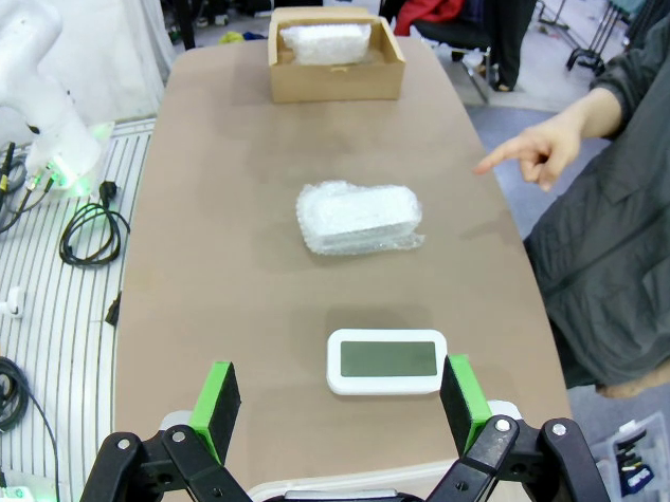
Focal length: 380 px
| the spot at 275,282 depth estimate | 19.9 in |
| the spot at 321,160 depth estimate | 24.2 in |
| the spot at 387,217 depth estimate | 18.6 in |
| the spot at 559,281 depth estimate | 22.9 in |
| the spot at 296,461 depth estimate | 15.5 in |
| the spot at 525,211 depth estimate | 68.4 in |
